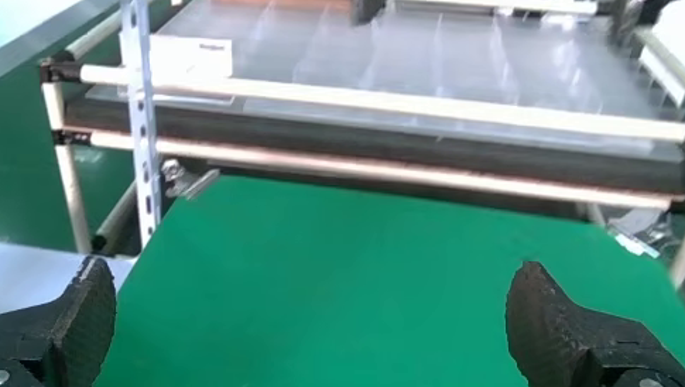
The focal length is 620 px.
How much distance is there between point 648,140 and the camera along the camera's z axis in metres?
1.00

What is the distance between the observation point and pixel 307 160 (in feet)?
3.26

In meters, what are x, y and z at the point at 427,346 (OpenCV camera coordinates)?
(0.079, 0.146, 0.584)

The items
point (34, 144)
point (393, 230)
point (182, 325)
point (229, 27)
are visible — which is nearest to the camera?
point (182, 325)

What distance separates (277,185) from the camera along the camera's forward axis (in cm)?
80.1

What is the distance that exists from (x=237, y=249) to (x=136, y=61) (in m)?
0.23

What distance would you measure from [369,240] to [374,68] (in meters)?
0.53

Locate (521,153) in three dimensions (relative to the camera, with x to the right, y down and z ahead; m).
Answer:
(0.270, -0.059, 0.980)

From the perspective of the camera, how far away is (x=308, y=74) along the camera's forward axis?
111.0cm

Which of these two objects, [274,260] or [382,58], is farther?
[382,58]

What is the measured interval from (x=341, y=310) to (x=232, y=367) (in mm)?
131

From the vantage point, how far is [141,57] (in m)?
0.66

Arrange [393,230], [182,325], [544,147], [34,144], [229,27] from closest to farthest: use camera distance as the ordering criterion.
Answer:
1. [182,325]
2. [393,230]
3. [544,147]
4. [229,27]
5. [34,144]

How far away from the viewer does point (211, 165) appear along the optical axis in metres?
1.02

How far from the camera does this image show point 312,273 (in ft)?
2.15

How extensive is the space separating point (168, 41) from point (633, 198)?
782mm

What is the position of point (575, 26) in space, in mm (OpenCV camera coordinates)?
(512, -369, 1459)

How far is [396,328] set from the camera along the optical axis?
0.60 meters

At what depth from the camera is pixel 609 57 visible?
1.31 m

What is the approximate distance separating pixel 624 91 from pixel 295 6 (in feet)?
2.33

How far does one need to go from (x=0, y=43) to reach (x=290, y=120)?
62.2 centimetres

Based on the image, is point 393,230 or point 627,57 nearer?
point 393,230

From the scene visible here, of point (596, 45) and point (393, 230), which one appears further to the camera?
point (596, 45)
